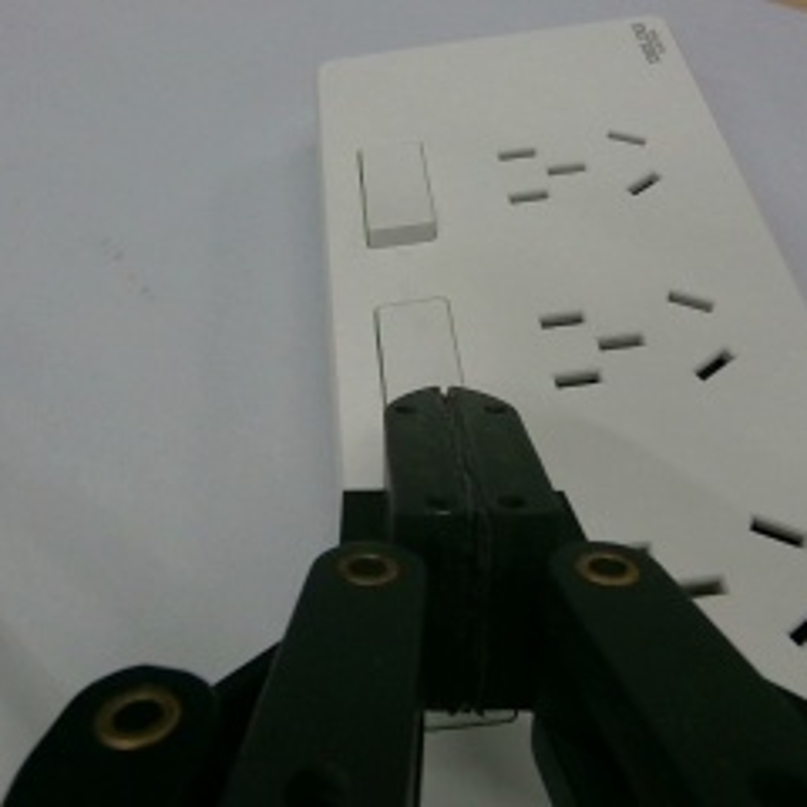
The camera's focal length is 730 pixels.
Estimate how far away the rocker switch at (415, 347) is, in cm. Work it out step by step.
Real size ≈ 1.3 cm
Endpoints: (378, 354), (451, 342)
Size in the image = sqrt((451 - 378)^2 + (354 - 342)^2) = 74 px
Depth = focal length * real size / size in the image = 730 * 1.3 / 74 = 12.8 cm
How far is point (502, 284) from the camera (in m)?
0.137
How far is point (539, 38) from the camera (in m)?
0.173
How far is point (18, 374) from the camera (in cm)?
16.8
